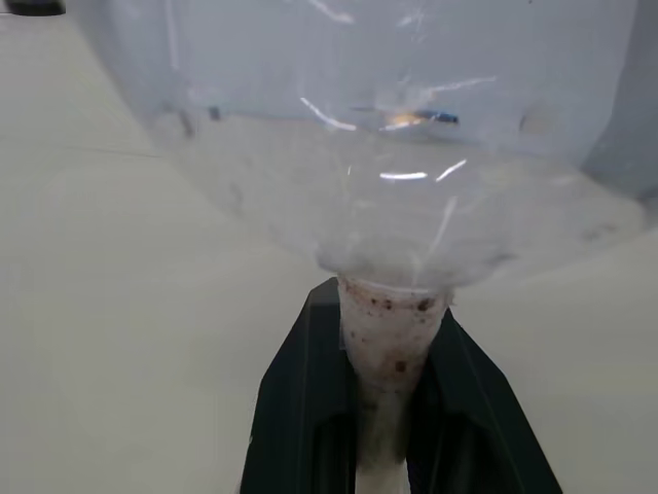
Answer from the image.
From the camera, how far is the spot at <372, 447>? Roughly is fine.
3 inches
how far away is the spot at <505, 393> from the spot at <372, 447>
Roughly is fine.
1 inch
